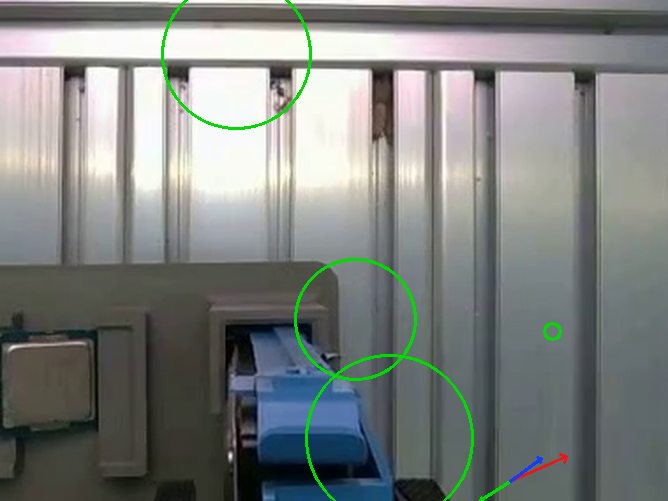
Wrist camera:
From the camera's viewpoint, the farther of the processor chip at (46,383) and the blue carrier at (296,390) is the processor chip.
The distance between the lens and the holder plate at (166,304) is 25.4 cm.
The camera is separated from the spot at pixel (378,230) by 27.8 cm.
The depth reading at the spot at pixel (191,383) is 25.4 cm.
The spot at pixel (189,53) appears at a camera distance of 26.6 cm.
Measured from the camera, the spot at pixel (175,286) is 25.5 cm away.
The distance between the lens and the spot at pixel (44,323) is 24.6 cm.
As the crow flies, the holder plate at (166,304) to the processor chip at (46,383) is 5.1 cm.
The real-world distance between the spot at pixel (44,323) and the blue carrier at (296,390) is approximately 15.1 cm.
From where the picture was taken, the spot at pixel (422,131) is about 28.0 cm away.
